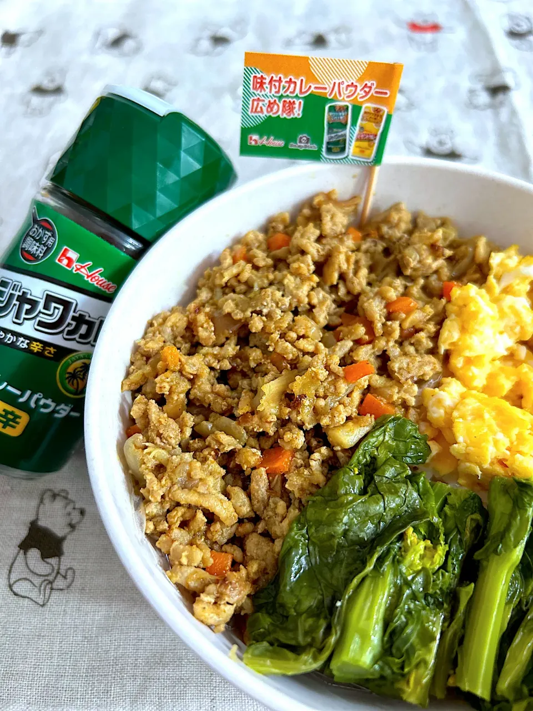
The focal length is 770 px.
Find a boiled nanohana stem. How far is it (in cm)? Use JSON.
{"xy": [362, 629], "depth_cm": 16.9}
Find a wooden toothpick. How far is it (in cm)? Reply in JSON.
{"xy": [368, 194], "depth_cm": 22.4}
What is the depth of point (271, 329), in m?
0.200
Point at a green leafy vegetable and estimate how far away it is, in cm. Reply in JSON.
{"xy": [337, 548], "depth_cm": 17.7}
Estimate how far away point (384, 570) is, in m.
0.173
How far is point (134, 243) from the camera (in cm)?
20.6
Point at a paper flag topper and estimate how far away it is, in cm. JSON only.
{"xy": [317, 107], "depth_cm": 20.6}
